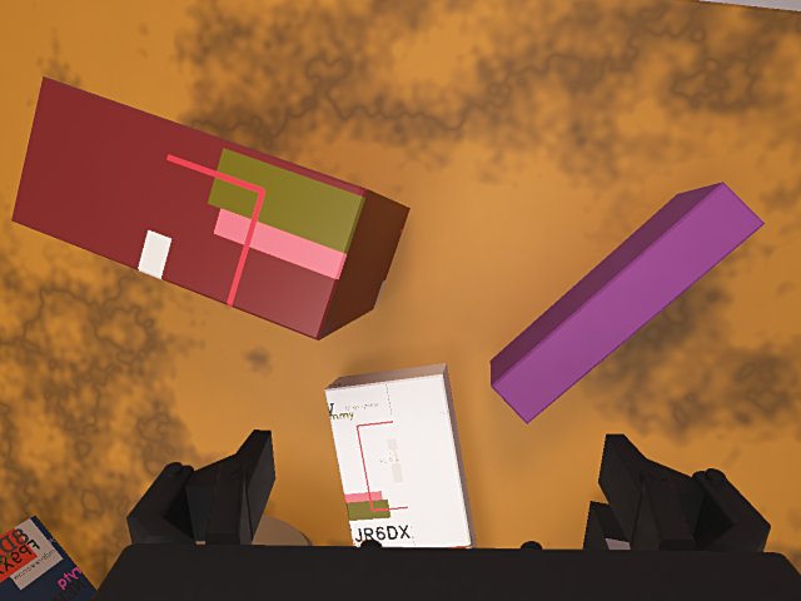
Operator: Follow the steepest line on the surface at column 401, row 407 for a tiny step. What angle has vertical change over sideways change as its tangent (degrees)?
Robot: 0 deg.
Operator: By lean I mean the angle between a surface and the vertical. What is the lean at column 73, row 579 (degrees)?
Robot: 0 deg.
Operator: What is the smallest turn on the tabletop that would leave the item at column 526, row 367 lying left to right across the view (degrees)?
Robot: 44 deg.
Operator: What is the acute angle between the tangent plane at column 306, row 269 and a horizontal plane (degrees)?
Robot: 0 deg.
